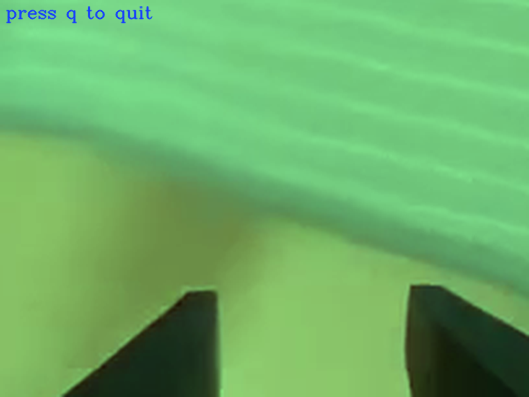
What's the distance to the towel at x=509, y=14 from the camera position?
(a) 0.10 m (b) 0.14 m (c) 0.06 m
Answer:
b
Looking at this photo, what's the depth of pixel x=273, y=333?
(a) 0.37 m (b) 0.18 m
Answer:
b
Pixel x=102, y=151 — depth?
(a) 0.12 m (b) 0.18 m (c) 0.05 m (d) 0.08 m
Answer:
b
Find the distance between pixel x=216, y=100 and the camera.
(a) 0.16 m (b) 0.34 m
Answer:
a
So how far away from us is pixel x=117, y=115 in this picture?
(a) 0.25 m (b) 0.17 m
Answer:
b
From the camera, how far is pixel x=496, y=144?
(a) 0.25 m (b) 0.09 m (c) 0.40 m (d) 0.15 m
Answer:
d
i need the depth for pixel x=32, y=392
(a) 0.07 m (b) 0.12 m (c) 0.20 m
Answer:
c
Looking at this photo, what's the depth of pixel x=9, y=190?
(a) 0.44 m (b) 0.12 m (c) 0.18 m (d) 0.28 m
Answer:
c
